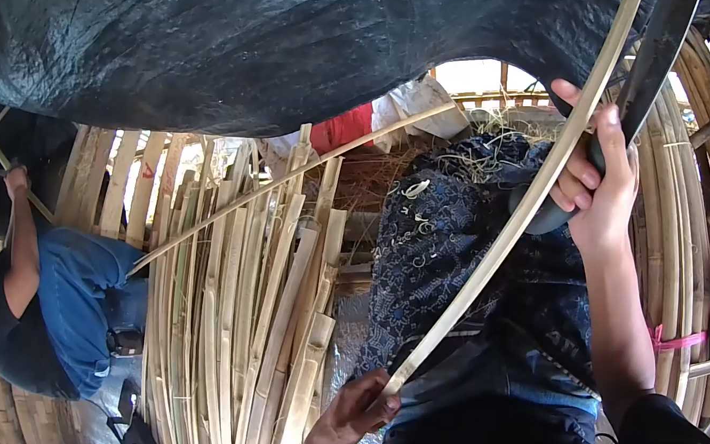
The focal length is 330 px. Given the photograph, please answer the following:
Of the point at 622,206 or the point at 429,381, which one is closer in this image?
the point at 622,206

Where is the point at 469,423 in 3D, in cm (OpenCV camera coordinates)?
(14.4, 27.5, 36.4)

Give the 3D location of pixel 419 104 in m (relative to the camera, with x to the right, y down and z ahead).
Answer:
(0.197, -0.371, 0.973)

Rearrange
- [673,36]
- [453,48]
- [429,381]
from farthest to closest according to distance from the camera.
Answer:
1. [453,48]
2. [429,381]
3. [673,36]

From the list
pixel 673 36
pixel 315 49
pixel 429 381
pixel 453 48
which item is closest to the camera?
pixel 673 36

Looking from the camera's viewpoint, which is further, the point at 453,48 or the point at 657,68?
the point at 453,48

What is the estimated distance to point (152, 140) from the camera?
90.7cm

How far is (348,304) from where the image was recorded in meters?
0.624

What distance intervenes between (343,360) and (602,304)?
466 mm

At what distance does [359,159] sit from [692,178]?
41.38 inches

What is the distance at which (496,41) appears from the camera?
636 millimetres

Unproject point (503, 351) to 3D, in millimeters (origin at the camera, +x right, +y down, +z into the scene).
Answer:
(216, 197, 429)

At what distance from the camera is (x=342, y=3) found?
1.465ft

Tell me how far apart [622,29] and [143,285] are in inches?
42.51

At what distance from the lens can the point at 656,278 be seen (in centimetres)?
36.4

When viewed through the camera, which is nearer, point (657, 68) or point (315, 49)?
point (657, 68)

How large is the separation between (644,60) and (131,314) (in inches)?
44.97

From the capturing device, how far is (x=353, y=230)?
3.706ft

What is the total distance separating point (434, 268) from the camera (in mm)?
491

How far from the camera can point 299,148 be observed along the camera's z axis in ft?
2.211

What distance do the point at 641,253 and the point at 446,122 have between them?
77.0 cm

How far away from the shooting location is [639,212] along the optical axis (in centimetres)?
41.2

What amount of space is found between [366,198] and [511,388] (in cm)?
84.3
